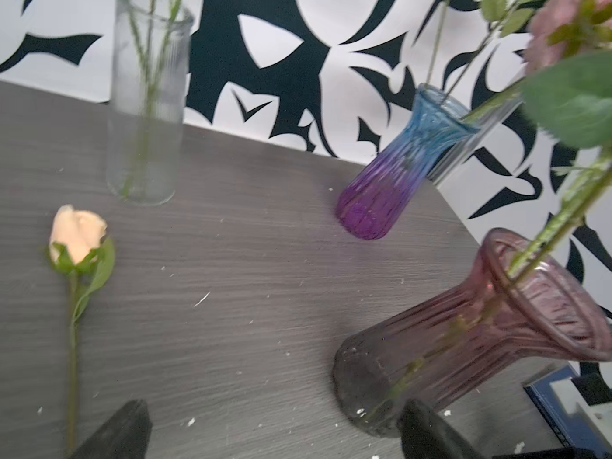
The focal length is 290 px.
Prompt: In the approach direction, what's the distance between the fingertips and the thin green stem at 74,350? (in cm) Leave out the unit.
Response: 13.3

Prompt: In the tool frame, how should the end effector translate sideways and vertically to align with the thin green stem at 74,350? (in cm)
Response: left by 17.0 and down by 9.9

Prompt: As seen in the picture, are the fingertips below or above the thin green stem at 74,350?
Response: below

